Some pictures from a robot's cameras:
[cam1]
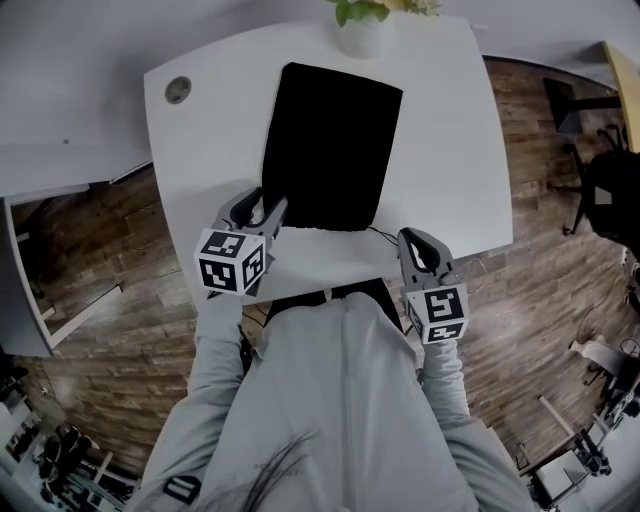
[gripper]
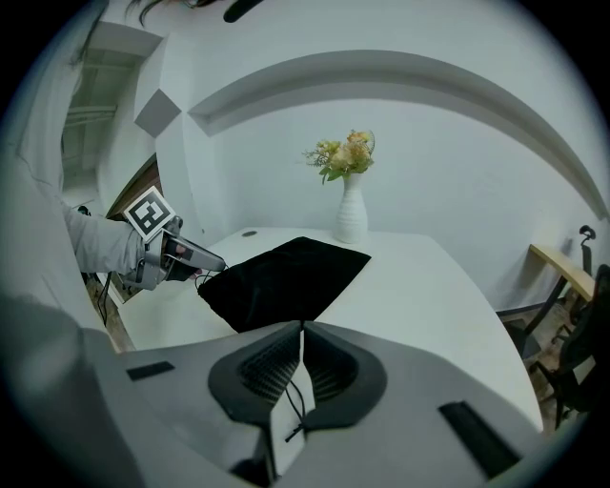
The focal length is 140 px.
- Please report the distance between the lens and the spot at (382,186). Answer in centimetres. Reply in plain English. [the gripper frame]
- The scene depth at the spot at (382,186) is 58.2 cm.
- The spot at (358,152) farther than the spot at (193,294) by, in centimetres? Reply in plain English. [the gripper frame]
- Taking the spot at (193,294) as the reference, the spot at (358,152) is farther away by 3.9 cm.
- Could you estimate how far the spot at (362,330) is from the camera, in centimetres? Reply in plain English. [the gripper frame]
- The z-distance from the camera to the spot at (362,330) is 17.8 cm.
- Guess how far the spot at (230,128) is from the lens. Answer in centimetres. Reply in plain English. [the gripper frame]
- The estimated depth of the spot at (230,128) from the camera is 63.0 cm.
